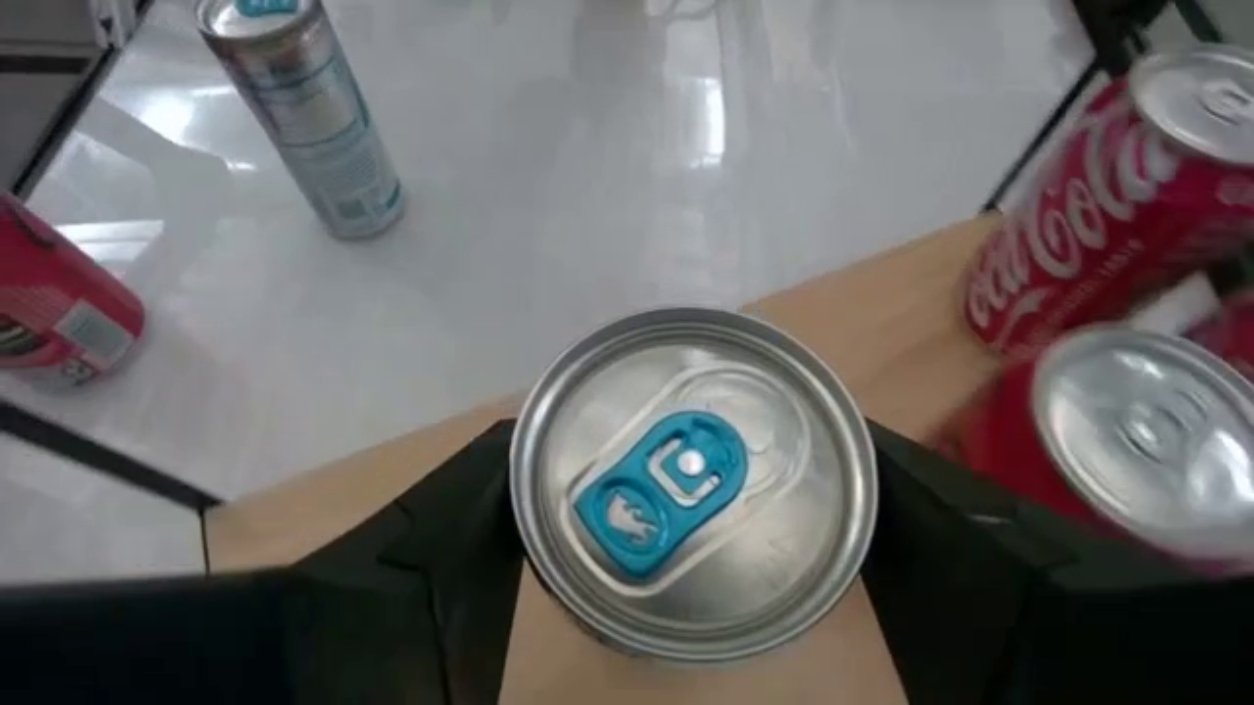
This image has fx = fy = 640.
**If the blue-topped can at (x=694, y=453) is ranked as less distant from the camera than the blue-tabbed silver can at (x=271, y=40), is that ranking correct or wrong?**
correct

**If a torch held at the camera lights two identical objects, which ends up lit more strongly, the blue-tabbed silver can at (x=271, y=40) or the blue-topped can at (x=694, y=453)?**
the blue-topped can

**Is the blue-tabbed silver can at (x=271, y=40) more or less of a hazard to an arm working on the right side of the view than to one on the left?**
less

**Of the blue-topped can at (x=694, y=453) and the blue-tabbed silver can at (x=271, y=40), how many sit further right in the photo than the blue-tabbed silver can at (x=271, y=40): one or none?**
one

